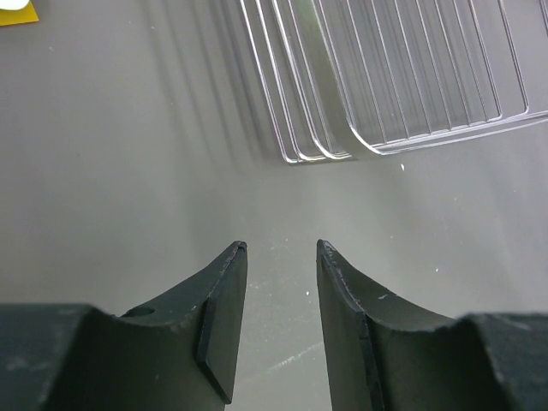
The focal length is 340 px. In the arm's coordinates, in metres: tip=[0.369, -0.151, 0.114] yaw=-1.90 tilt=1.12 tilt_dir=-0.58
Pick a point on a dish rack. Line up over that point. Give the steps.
Dish rack: pixel (364, 77)
Going straight down, the gripper lands at: (221, 256)
Error right in the picture ≈ 0.129 m
Error up in the picture ≈ 0.167 m
Picture right, in the arm's axes = (cos(yaw), sin(yaw)) = (cos(-1.90), sin(-1.90)) = (-0.323, -0.946)
Picture up, in the arm's axes = (-sin(yaw), cos(yaw)) = (0.946, -0.323)
Move = error right * picture right + error up * picture up = 0.129 * (-0.323, -0.946) + 0.167 * (0.946, -0.323) = (0.116, -0.176) m
Target = tip + move = (0.369, -0.151) + (0.116, -0.176) = (0.485, -0.327) m
Distance to move = sqrt(0.116^2 + (-0.176)^2) = 0.211 m
Already lined up (within 0.02 m)? 0.211 >= 0.02, so no
